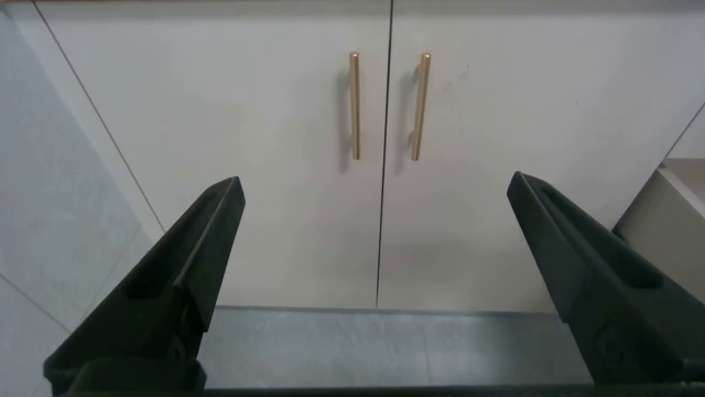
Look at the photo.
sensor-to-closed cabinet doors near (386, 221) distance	60.1 centimetres
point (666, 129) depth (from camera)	47.6 centimetres
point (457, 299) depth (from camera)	77.0 centimetres
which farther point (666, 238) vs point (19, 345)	point (666, 238)
